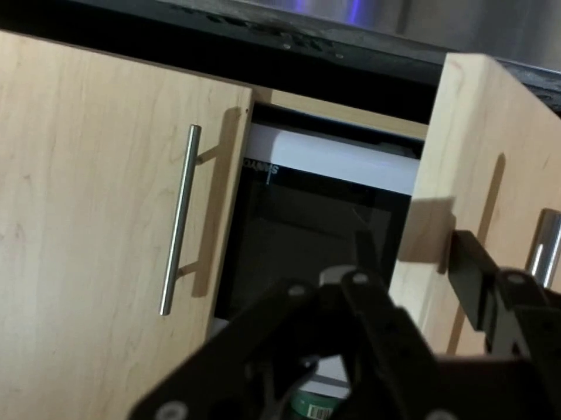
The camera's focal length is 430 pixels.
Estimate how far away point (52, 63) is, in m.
0.448
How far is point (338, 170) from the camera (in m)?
0.493
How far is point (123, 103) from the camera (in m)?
0.453
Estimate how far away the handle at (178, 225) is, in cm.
44.6
